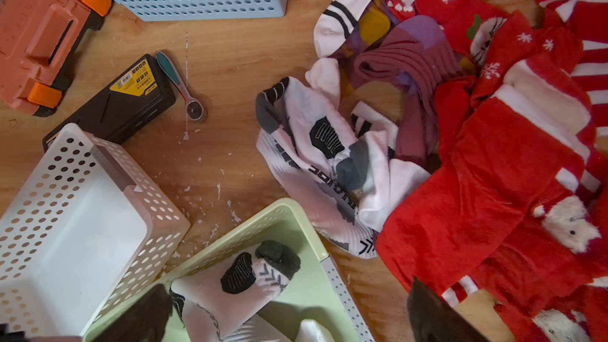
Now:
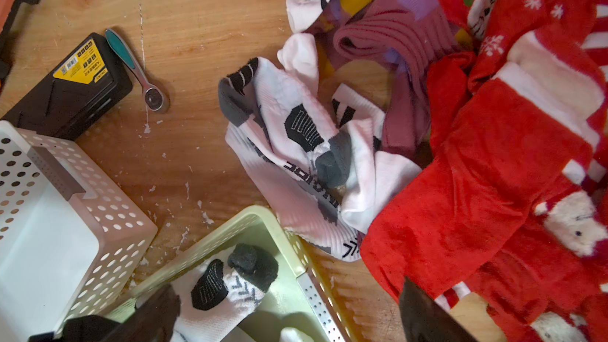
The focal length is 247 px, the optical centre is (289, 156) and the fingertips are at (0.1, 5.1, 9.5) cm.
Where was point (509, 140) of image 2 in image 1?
[507, 149]
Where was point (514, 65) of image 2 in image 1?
[509, 86]
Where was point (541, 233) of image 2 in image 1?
[539, 230]
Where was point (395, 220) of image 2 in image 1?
[407, 217]
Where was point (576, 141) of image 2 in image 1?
[567, 152]
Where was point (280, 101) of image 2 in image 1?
[306, 114]
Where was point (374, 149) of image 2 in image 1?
[389, 157]
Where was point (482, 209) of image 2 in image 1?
[484, 208]
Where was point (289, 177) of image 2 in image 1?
[312, 180]
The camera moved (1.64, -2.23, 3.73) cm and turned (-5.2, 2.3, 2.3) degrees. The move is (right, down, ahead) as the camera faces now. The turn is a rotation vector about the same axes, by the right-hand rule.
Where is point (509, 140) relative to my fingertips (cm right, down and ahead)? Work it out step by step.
Match in image 1: (507, 149)
Lens distortion: small
Without the rotation = (507, 149) rotated by (5.2, -2.3, -2.3) degrees = (491, 119)
Shift in y = 119 - 140 = -21 px
Pixels from centre = 119 - 156 = -37 px
Depth = (focal length × move down - pixels from centre × move ahead) / shift = (247 × (-2.23) - (-37) × 3.73) / (-21) = (-550.81 - (-138.01)) / (-21) = -412.8 / (-21) = 19.7 cm
Right of the camera ≈ 17.6 cm
Down from the camera ≈ -1.1 cm
From the fingertips = (right, down, depth) - fingertips = (17.6, -1.1, 19.7) - (0.1, 5.1, 9.5) = (17.5, -6.2, 10.2) cm
Between the fingers? no
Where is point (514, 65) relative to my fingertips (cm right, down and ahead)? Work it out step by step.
Match in image 1: (509, 86)
Lens distortion: small
Without the rotation = (509, 86) rotated by (5.2, -2.3, -2.3) degrees = (495, 55)
Shift in x = 495 - 514 = -19 px
Pixels from centre = 495 - 289 = 206 px
Depth = (focal length × move right - pixels from centre × move ahead) / shift = (247 × 1.64 - 206 × 3.73) / (-19) = (405.08 - 768.38) / (-19) = -363.3 / (-19) = 19.1 cm
Right of the camera ≈ 17.5 cm
Down from the camera ≈ -6.5 cm
From the fingertips = (right, down, depth) - fingertips = (17.5, -6.5, 19.1) - (0.1, 5.1, 9.5) = (17.4, -11.6, 9.6) cm
Between the fingers? no
